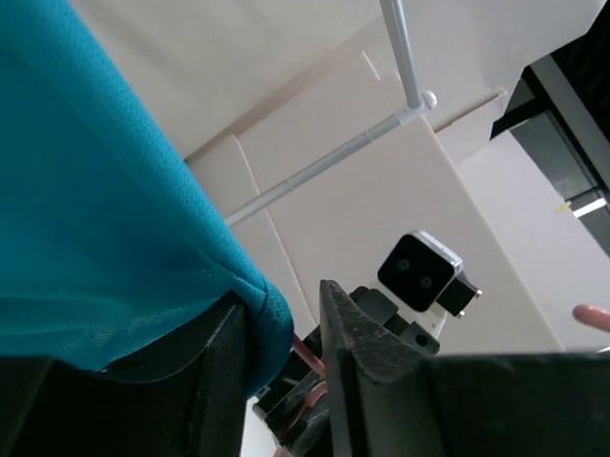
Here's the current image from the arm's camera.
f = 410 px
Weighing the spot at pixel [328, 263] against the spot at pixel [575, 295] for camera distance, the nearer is the spot at pixel [328, 263].
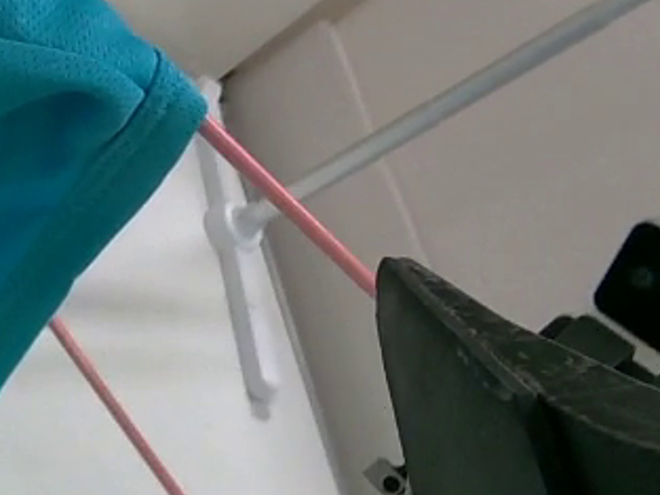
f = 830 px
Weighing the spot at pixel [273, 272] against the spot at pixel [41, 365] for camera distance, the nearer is the spot at pixel [41, 365].
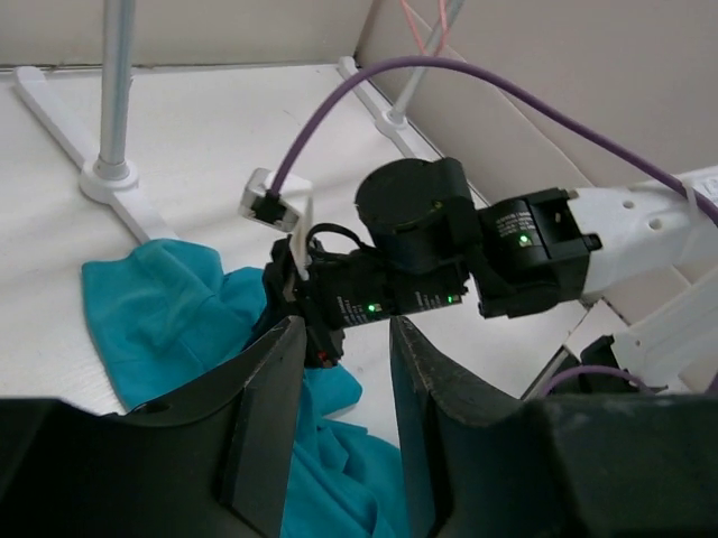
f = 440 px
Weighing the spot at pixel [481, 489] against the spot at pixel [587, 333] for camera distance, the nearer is the spot at pixel [481, 489].
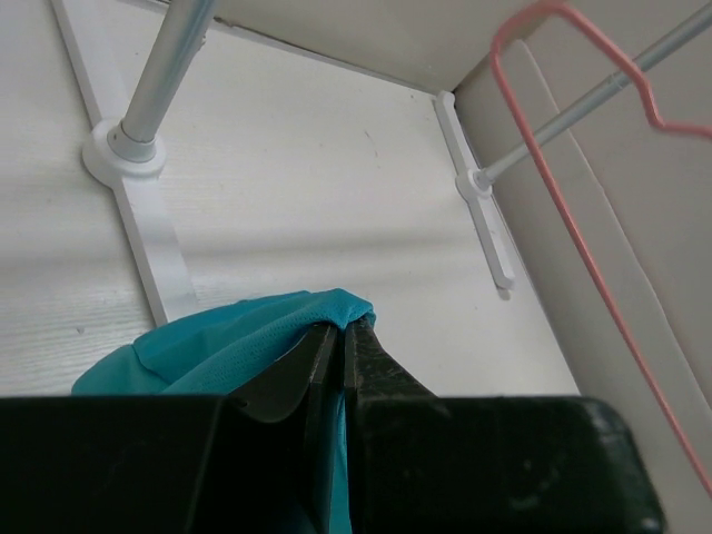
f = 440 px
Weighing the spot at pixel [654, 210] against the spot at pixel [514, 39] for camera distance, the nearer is the spot at pixel [654, 210].
